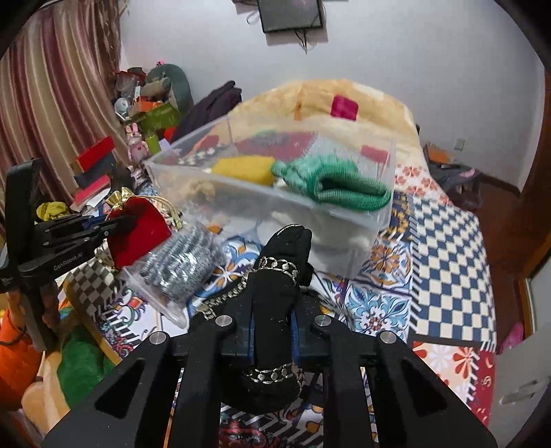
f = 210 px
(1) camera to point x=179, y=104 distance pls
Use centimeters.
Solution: 142.6 centimeters.
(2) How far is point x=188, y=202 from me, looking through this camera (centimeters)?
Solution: 22.6 centimeters.
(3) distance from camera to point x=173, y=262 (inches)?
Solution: 6.7 inches.
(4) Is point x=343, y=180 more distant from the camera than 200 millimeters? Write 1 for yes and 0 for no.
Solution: 0
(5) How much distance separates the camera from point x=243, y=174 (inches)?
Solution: 8.1 inches.
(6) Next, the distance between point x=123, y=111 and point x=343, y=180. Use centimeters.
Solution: 207.9 centimeters.
